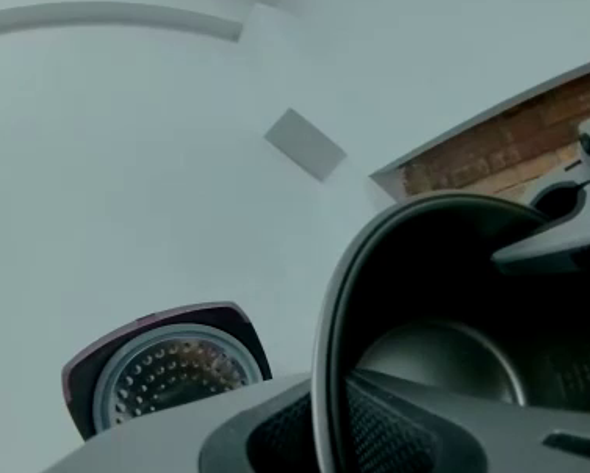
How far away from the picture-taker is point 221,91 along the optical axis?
0.680 m

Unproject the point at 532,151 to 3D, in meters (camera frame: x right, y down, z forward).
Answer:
(0.618, -0.250, 0.427)

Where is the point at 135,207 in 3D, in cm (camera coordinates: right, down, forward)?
(-33.8, -6.5, 46.6)

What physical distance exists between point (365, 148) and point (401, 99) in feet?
0.573

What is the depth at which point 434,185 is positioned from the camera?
0.679 m

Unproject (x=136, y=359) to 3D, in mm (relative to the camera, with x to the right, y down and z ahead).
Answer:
(-194, 140, 240)

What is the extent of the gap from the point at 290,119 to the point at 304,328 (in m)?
0.569

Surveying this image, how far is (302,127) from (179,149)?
1.081 ft

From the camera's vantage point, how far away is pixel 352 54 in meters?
0.631

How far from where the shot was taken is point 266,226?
63.1 centimetres

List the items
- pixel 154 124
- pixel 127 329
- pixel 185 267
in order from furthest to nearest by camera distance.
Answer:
pixel 154 124, pixel 185 267, pixel 127 329

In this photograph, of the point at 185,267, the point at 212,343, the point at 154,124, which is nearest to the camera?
the point at 212,343

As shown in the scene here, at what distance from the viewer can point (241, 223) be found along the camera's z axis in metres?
0.595

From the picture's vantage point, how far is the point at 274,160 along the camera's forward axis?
71.5cm

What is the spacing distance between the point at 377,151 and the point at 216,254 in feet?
1.712

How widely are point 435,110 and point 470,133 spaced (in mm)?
169

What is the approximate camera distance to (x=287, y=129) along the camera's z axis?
66.3 cm

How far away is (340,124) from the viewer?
692 mm

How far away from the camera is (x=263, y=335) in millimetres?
532

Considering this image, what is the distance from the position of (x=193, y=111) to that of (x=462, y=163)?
0.787 metres

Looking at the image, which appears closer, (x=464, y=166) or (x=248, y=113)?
(x=464, y=166)

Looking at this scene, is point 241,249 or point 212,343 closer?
point 212,343

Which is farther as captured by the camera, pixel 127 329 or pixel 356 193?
pixel 356 193
